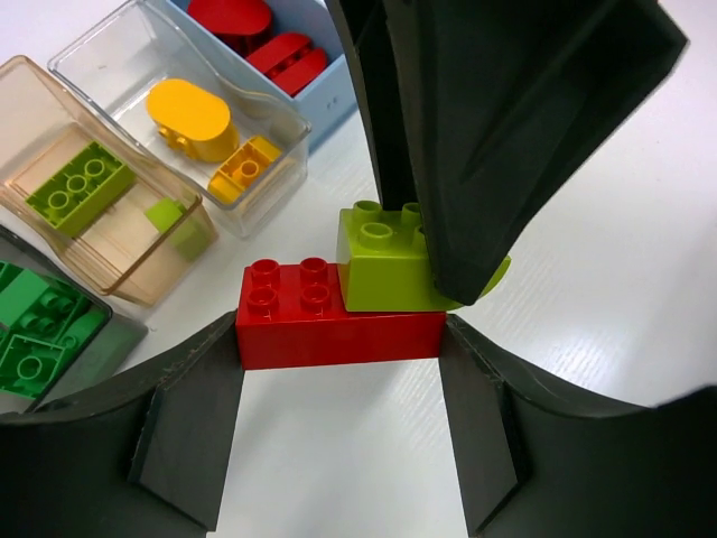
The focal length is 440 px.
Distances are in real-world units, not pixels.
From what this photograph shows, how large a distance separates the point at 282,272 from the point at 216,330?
0.032m

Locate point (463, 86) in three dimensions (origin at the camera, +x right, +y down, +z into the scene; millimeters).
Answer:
(22, -39, 94)

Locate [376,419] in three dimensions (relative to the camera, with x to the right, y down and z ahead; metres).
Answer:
(0.010, 0.101, 0.295)

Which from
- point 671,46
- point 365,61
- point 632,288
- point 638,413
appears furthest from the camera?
point 632,288

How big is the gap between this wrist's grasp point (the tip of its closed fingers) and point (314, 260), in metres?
0.024

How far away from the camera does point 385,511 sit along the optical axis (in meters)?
0.280

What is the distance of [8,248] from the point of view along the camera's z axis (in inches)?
12.17

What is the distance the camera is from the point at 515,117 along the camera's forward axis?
101 millimetres

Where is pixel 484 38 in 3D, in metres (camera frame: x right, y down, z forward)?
(0.025, -0.048, 0.090)

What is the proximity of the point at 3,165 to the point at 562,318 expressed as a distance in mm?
423

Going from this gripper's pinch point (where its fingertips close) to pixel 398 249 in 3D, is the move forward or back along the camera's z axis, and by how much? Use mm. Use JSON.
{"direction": "back", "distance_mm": 24}

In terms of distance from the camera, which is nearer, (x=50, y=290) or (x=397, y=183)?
(x=397, y=183)

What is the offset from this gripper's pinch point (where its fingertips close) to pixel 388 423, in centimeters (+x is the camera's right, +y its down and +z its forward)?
(2.4, 8.5, 14.6)

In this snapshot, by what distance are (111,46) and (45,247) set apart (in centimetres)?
15.5

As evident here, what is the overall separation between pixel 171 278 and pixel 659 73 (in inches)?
11.39

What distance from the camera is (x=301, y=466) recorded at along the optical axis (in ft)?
0.932

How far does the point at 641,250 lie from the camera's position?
1.137 feet

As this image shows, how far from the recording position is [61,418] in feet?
0.210

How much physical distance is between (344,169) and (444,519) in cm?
25.8

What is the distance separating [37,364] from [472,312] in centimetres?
28.3

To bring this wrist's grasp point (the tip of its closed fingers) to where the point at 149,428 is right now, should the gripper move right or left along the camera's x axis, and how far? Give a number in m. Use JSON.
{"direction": "left", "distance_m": 0.032}

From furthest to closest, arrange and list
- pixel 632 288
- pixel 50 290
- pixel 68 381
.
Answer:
pixel 632 288
pixel 50 290
pixel 68 381

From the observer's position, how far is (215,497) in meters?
0.115

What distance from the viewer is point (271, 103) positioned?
0.294 m

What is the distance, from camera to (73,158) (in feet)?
1.000

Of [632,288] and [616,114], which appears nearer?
[616,114]

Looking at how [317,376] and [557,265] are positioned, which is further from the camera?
[557,265]
